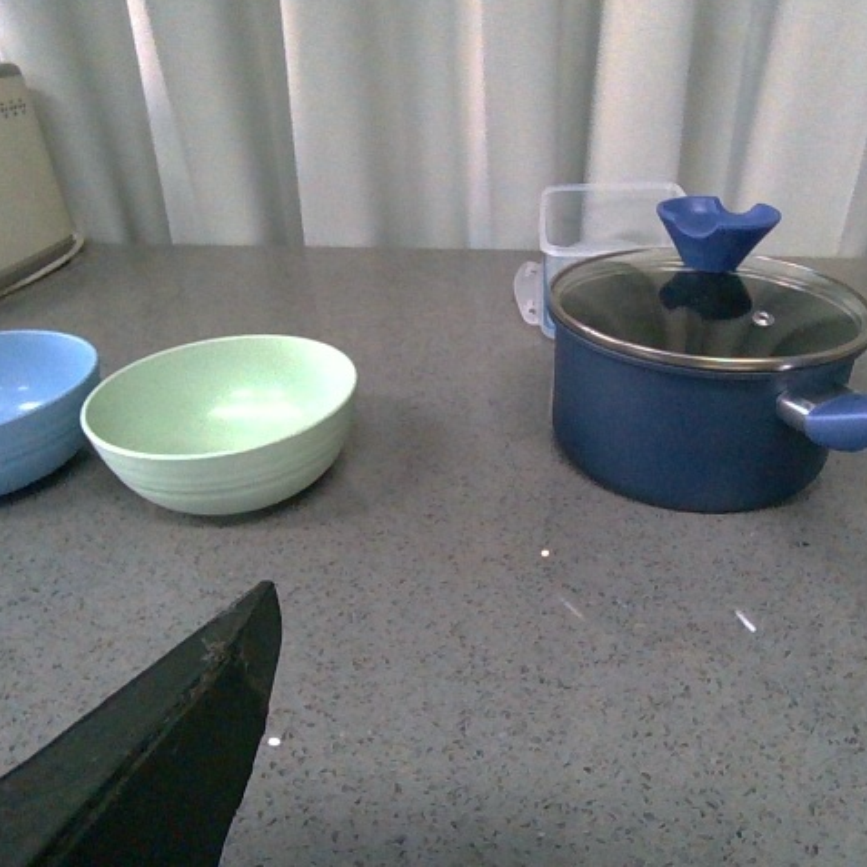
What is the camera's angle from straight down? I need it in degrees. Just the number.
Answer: 60
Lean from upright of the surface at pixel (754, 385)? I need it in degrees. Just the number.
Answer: 4
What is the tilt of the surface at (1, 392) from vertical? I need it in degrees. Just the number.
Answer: 33
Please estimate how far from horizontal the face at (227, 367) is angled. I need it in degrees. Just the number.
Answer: 77
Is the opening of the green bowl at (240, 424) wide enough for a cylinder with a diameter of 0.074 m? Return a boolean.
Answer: true
